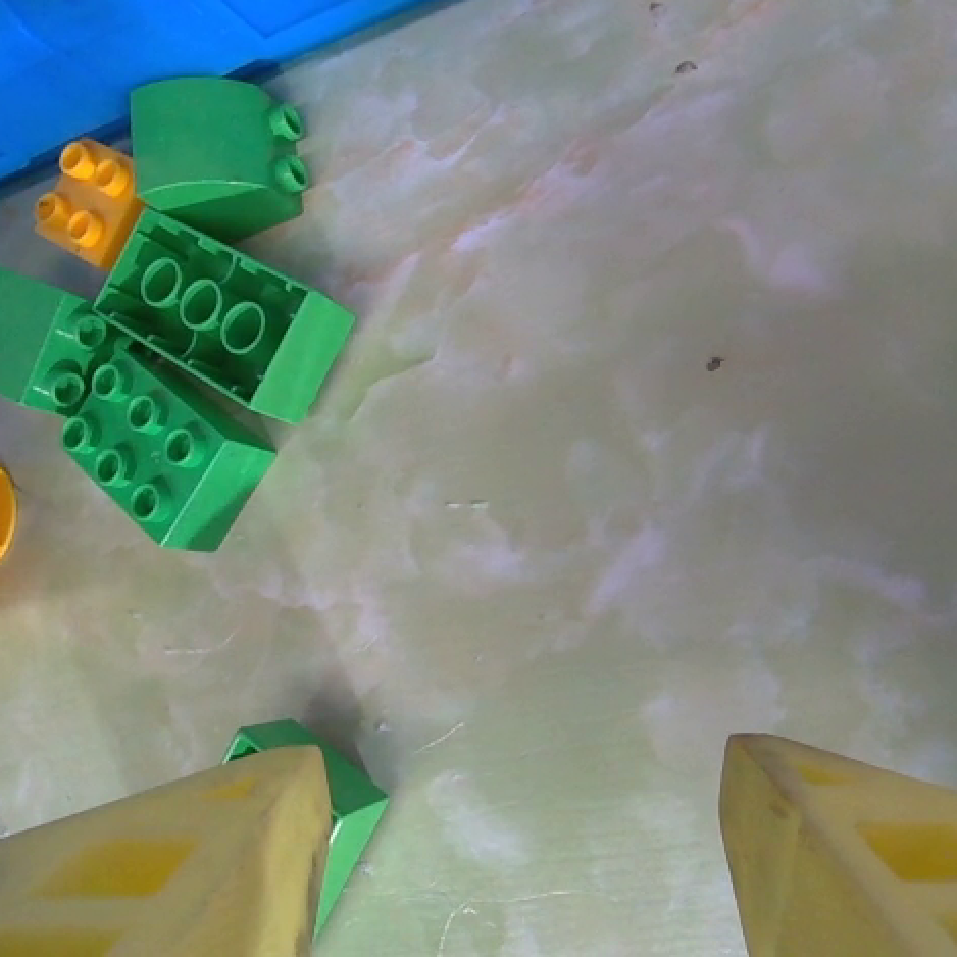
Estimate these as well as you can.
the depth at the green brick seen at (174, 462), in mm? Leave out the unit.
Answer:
189
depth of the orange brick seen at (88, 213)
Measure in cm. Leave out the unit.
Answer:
21.5
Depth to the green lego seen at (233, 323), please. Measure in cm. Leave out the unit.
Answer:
19.3
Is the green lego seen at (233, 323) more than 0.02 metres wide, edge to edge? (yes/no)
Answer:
yes
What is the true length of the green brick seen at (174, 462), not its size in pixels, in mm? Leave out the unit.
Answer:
51
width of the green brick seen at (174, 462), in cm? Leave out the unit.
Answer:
3.4
